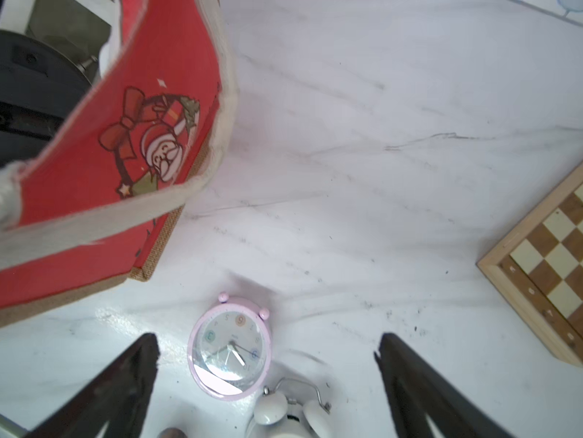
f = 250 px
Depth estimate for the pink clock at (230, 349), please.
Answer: about 25.1 centimetres
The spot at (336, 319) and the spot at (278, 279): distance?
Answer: about 7.8 centimetres
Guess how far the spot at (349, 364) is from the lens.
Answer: about 28.3 centimetres
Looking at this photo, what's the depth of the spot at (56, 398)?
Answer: about 24.7 centimetres
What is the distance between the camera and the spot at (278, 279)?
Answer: about 28.7 centimetres
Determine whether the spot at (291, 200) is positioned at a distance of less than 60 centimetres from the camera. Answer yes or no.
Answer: yes
